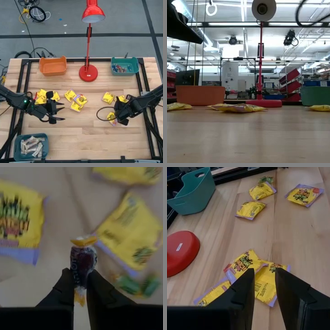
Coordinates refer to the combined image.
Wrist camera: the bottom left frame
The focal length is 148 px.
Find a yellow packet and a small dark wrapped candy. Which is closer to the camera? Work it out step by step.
Yellow packet: at (9, 219), depth ~ 14.8 cm
Small dark wrapped candy: at (82, 263), depth ~ 9.5 cm
Depths: 9.5 < 14.8
Closer to the camera: small dark wrapped candy
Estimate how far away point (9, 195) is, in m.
0.144
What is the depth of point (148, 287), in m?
0.189
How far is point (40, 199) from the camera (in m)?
0.147
